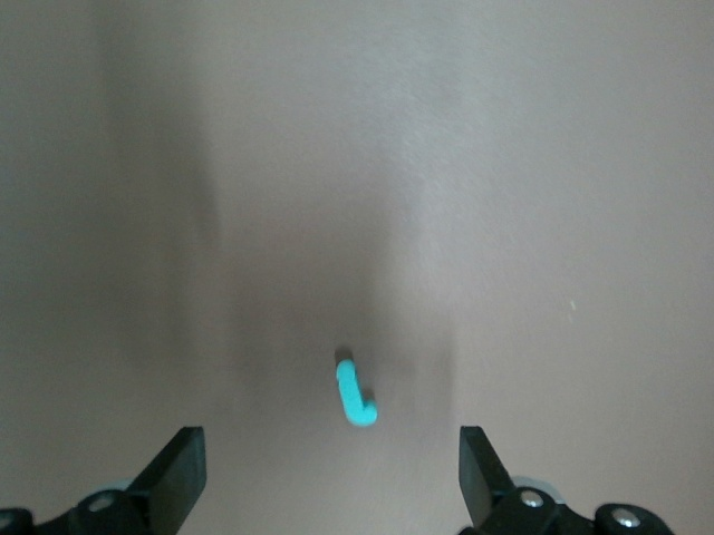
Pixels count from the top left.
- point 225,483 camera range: 23 cm
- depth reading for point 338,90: 19 cm
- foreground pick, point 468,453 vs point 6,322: point 468,453
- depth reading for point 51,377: 22 cm
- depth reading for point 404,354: 22 cm
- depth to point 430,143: 20 cm
